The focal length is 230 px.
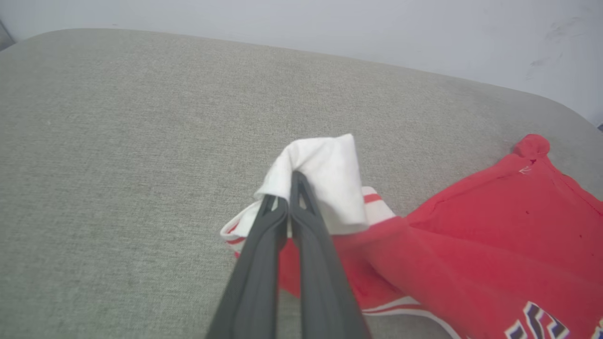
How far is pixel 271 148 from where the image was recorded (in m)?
0.221

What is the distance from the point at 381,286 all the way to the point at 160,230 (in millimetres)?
153

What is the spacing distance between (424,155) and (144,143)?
27.7 cm

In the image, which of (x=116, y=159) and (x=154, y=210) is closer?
(x=154, y=210)

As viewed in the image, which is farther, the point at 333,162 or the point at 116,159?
the point at 116,159

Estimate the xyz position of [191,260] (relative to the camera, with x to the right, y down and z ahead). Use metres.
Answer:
(-0.072, 0.066, 0.150)

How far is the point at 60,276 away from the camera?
13.1 centimetres

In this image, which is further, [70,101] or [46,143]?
[70,101]

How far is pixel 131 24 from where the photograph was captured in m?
0.526

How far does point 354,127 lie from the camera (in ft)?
0.858

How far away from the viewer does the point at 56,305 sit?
0.123 metres

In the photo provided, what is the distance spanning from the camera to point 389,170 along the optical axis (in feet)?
0.745

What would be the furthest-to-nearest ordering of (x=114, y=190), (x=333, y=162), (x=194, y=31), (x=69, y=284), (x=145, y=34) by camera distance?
1. (x=194, y=31)
2. (x=145, y=34)
3. (x=114, y=190)
4. (x=69, y=284)
5. (x=333, y=162)

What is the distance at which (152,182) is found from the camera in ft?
0.583

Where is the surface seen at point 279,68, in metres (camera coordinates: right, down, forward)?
(-0.030, -0.134, 0.335)

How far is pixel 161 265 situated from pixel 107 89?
0.213 meters

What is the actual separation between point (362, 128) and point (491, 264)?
16.7 cm

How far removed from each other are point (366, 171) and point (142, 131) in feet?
0.696

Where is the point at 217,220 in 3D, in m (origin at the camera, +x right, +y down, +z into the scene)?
(-0.060, 0.044, 0.168)

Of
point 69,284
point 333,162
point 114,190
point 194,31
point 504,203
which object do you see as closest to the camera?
point 333,162

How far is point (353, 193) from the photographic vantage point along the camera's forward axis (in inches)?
3.89

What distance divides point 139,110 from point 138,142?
48 millimetres

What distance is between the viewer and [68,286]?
0.423ft
